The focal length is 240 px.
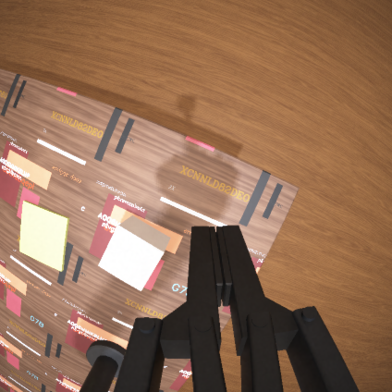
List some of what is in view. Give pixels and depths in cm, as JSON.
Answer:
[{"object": "tile", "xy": [43, 235], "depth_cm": 34.4}, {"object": "block", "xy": [134, 252], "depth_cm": 28.1}]

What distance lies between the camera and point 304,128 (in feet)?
3.361

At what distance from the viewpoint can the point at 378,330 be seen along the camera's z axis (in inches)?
45.42

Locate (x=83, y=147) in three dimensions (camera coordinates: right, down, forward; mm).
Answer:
(-168, -72, 331)

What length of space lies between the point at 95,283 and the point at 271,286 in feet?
3.231

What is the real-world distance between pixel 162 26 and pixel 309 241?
1285 mm

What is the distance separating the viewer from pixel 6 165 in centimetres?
33.9

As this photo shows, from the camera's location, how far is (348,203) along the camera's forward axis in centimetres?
106.0

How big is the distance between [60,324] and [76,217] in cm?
22.9

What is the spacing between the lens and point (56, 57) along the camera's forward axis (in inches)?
39.66

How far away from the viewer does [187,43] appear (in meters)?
0.991

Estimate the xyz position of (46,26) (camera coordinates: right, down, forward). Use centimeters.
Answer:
(-87.1, -98.9, 98.2)

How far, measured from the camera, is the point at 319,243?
3.571 ft

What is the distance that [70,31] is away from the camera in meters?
0.987

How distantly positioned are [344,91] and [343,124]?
0.179 meters
